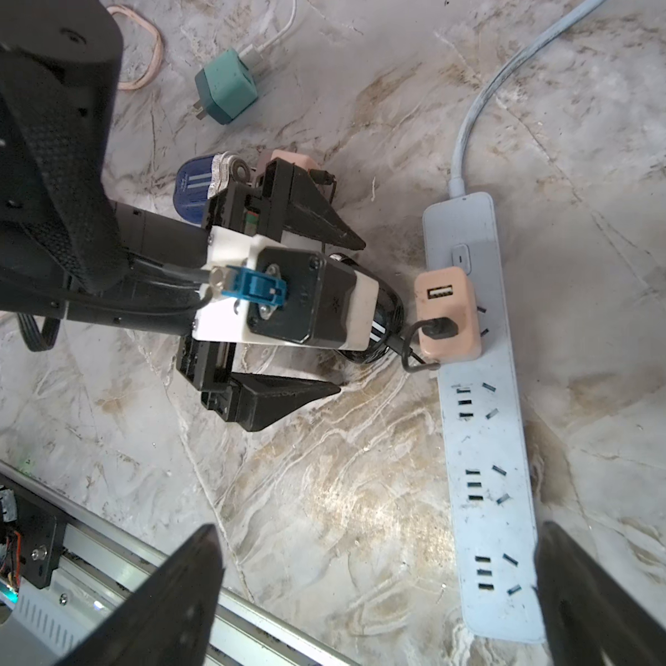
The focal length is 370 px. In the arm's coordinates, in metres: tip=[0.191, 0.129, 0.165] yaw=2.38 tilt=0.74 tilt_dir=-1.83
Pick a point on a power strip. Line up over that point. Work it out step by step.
Power strip: pixel (483, 462)
Going straight down, the gripper lands at: (472, 466)
Gap right in the picture ≈ 0.006 m
Gap up in the picture ≈ 0.003 m
Picture right, in the arm's axes = (cos(yaw), sin(yaw)) = (cos(2.38), sin(2.38)) = (-0.724, 0.690)
Picture up, in the arm's axes = (-sin(yaw), cos(yaw)) = (-0.690, -0.724)
Move = gap right × picture right + gap up × picture up = 0.006 × (-0.724, 0.690) + 0.003 × (-0.690, -0.724) = (-0.006, 0.002) m
Goal = tip + move = (0.191, 0.129) + (-0.006, 0.002) = (0.185, 0.131) m
Length of the move = √((-0.006)² + 0.002²) = 0.006 m
Lined up to begin with (within 0.02 m)? 0.006 < 0.02, so yes
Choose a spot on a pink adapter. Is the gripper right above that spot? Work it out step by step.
Pink adapter: pixel (448, 311)
Going straight down, the gripper lands at: (472, 466)
Gap right in the picture ≈ 0.000 m
Gap up in the picture ≈ 0.072 m
Picture right, in the arm's axes = (cos(yaw), sin(yaw)) = (cos(2.38), sin(2.38)) = (-0.724, 0.690)
Picture up, in the arm's axes = (-sin(yaw), cos(yaw)) = (-0.690, -0.724)
Move = gap right × picture right + gap up × picture up = 0.000 × (-0.724, 0.690) + 0.072 × (-0.690, -0.724) = (-0.050, -0.052) m
Goal = tip + move = (0.191, 0.129) + (-0.050, -0.052) = (0.141, 0.077) m
Length of the move = √((-0.050)² + (-0.052)²) = 0.072 m
Lined up (within 0.02 m)? 0.072 ≥ 0.02, so no
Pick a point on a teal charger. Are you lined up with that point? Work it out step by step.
Teal charger: pixel (226, 85)
Going straight down, the gripper lands at: (472, 466)
Gap right in the picture ≈ -0.198 m
Gap up in the picture ≈ 0.285 m
Picture right, in the arm's axes = (cos(yaw), sin(yaw)) = (cos(2.38), sin(2.38)) = (-0.724, 0.690)
Picture up, in the arm's axes = (-sin(yaw), cos(yaw)) = (-0.690, -0.724)
Move = gap right × picture right + gap up × picture up = -0.198 × (-0.724, 0.690) + 0.285 × (-0.690, -0.724) = (-0.053, -0.343) m
Goal = tip + move = (0.191, 0.129) + (-0.053, -0.343) = (0.138, -0.214) m
Length of the move = √((-0.053)² + (-0.343)²) = 0.347 m
Lined up (within 0.02 m)? 0.347 ≥ 0.02, so no
